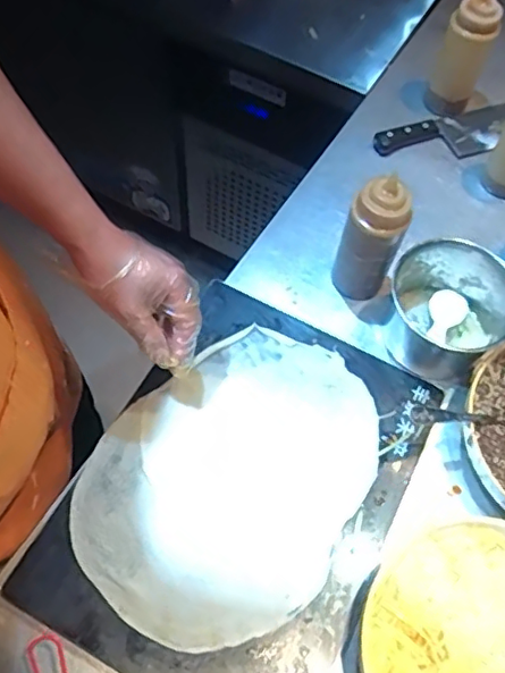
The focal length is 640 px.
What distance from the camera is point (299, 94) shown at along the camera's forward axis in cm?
102.8

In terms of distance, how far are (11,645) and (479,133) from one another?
2.816ft

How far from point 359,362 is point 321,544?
203 mm

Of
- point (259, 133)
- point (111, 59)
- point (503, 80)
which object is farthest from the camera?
point (111, 59)

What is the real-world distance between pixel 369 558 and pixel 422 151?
1.873ft

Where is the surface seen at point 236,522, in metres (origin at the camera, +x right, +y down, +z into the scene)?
(-0.016, 0.185, 0.637)

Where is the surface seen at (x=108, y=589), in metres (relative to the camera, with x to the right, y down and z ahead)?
(-0.133, 0.233, 0.592)

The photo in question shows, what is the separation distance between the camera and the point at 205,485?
0.651 metres

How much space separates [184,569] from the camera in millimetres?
608

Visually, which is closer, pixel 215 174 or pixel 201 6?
pixel 201 6

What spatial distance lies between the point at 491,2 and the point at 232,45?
0.431 m

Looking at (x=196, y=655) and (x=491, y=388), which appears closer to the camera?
(x=196, y=655)

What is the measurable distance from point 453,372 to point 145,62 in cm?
89.7

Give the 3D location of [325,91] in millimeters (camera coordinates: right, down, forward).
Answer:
(114, -384, 988)

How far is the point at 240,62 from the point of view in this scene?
106.4cm

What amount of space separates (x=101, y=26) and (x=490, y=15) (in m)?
0.796

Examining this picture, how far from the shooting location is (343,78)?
3.161ft

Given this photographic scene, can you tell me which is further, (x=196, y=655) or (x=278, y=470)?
(x=278, y=470)

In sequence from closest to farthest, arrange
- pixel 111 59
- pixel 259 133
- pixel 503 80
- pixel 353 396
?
pixel 353 396 → pixel 503 80 → pixel 259 133 → pixel 111 59

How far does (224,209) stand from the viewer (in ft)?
4.598

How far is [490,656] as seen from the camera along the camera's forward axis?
570 millimetres

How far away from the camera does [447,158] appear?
91.1cm

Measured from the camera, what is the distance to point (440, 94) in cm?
93.1
